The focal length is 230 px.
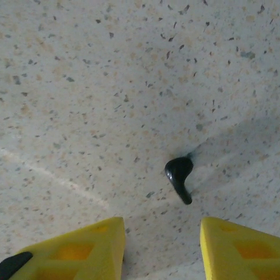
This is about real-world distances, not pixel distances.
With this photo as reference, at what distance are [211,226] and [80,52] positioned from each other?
3.96 inches

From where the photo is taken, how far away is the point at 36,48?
0.12 meters

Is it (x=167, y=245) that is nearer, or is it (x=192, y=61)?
(x=192, y=61)

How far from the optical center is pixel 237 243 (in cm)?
6.6

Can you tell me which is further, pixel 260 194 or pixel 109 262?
pixel 260 194

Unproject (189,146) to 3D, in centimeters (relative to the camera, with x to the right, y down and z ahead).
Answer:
(2.9, 0.4, 13.0)

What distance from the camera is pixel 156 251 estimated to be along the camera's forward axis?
15.8 centimetres

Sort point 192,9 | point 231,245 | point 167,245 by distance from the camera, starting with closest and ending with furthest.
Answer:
point 231,245 < point 192,9 < point 167,245

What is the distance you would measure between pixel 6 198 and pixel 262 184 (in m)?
0.16

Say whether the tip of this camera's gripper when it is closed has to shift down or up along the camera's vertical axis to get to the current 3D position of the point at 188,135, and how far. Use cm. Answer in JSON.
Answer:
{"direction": "up", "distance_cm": 3.8}

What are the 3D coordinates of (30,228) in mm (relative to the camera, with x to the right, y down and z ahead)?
(-73, 59, 158)

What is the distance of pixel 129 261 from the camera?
16.2 cm

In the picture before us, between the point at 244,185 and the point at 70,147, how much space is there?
0.352 feet

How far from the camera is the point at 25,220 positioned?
0.16 meters

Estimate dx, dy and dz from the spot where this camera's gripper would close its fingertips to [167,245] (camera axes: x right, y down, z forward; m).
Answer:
(0.010, 0.038, 0.063)

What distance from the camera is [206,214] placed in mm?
145

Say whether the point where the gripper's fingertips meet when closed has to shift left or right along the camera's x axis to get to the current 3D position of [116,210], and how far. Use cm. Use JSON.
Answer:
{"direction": "left", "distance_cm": 2.4}

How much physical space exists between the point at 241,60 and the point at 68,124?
98mm

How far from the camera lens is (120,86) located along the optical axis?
0.400 feet

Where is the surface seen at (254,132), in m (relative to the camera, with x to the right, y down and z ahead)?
(0.065, -0.005, 0.124)

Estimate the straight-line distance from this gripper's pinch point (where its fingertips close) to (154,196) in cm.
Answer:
5.1

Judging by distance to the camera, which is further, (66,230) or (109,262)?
(66,230)

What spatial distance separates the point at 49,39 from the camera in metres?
0.12

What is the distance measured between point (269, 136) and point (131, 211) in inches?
3.79

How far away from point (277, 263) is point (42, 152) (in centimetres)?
12.7

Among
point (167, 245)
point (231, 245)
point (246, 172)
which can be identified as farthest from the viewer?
point (167, 245)

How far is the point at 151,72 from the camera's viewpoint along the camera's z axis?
0.388 ft
